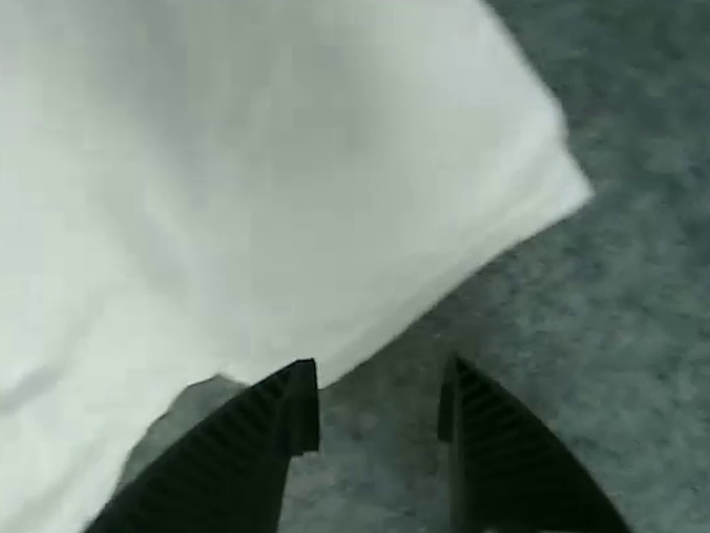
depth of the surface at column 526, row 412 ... 0.108 metres
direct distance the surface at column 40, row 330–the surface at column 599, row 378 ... 0.177 metres
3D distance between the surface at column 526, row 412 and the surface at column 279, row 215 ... 0.085 metres
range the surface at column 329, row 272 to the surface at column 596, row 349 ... 0.088 metres
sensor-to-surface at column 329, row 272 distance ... 0.171 metres
